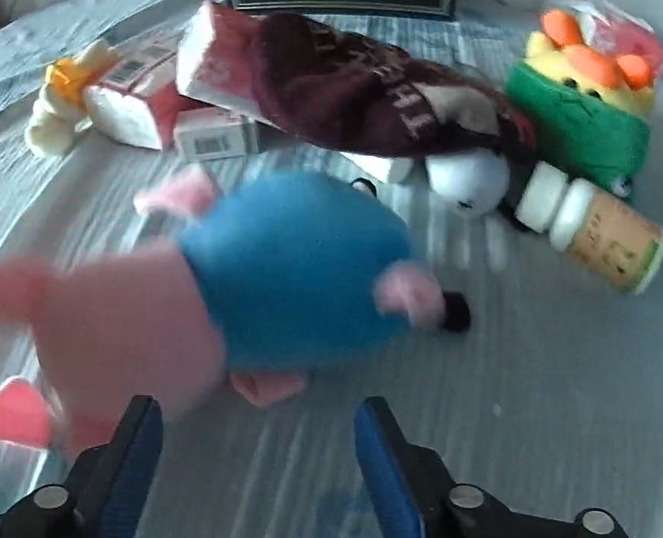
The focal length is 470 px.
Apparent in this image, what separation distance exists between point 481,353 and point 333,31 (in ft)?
0.79

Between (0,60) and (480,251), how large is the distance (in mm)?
646

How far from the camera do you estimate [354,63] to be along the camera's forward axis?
29.3cm

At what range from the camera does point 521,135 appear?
0.26 meters

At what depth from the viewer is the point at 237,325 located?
0.17m

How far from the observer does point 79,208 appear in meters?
0.30

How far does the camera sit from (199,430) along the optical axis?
0.22 meters

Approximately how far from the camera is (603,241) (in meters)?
0.26

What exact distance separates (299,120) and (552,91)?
183mm

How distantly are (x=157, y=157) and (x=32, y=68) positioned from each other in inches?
11.59

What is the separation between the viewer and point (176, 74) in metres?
0.30

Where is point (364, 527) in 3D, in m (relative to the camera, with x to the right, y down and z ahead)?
(0.019, 0.120, 0.195)

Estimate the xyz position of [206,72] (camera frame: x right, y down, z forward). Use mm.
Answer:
(-77, -128, 275)

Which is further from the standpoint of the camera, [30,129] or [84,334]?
[30,129]

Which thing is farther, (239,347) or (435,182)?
(435,182)

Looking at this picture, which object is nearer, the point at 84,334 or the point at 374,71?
the point at 84,334

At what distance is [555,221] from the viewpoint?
275 millimetres
